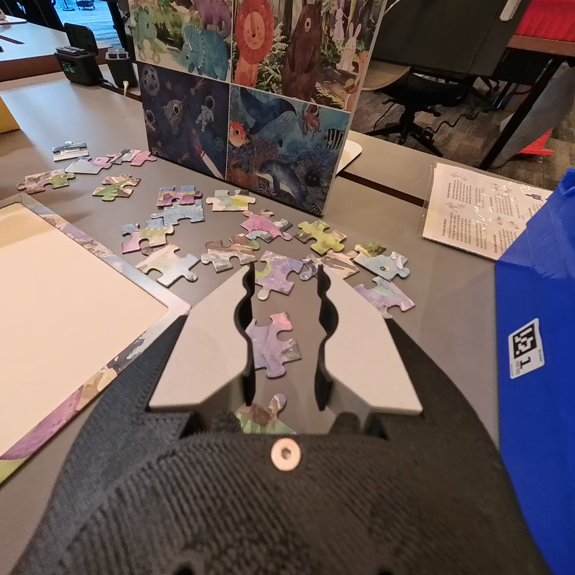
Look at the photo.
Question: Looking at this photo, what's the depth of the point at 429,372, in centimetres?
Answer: Maybe 7.2 centimetres.

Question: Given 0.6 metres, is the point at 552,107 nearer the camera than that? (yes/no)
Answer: no

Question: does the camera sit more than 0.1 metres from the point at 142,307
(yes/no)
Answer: yes

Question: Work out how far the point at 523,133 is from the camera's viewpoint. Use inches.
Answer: It's roughly 58.8 inches from the lens.

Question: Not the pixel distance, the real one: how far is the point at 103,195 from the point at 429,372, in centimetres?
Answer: About 39.9 centimetres apart.

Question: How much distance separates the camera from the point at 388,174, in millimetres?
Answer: Roughly 389 millimetres.

